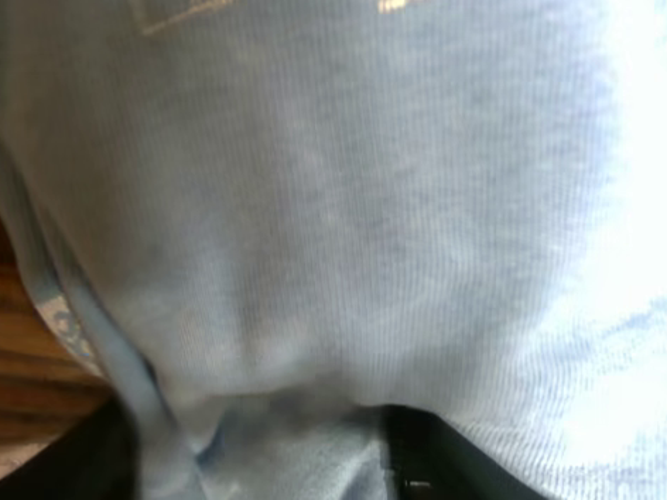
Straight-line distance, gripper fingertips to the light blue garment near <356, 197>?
48 mm
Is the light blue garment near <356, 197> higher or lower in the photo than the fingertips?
higher
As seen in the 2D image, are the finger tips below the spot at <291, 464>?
no
